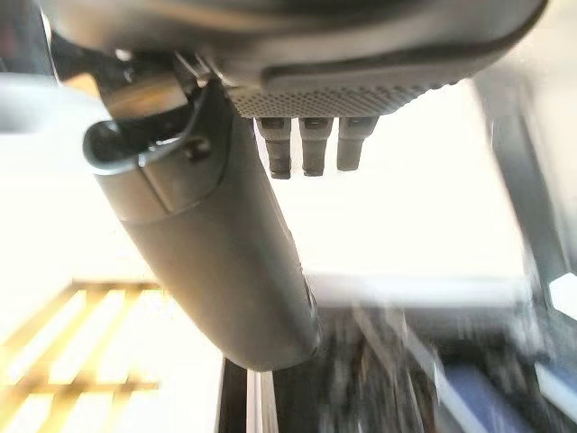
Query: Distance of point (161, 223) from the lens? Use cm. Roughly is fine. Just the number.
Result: 6
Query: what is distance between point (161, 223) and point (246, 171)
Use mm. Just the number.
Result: 23
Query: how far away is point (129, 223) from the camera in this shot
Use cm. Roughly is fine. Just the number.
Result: 6
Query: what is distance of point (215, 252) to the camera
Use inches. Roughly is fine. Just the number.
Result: 3
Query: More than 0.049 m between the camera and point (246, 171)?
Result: Yes
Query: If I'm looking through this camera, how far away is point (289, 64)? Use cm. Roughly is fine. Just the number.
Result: 5
